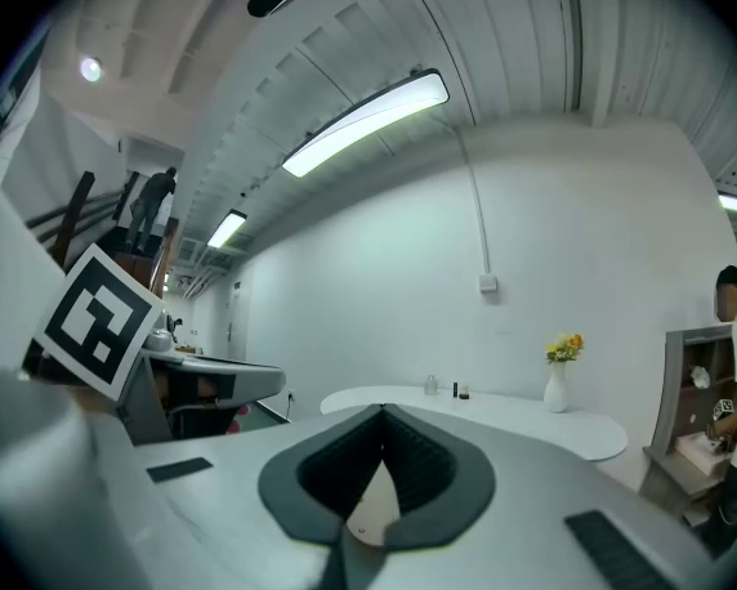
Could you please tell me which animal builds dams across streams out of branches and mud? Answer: Beavers build dams across streams using branches and mud.
Camera-to-container at pixel [432, 387] range? Answer in a sentence. Answer: By my estimate, the container at pixel [432, 387] is 3.0 ft from the camera.
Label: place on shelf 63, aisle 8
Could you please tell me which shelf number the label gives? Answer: Shelf 63
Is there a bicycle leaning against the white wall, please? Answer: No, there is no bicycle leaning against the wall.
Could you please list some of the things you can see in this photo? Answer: There is a white table with a vase of flowers and a few small bottles, a black-and-white square marker, ceiling lights, a wooden shelf unit and people at the sides.
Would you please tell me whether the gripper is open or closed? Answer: It looks closed at the tips.
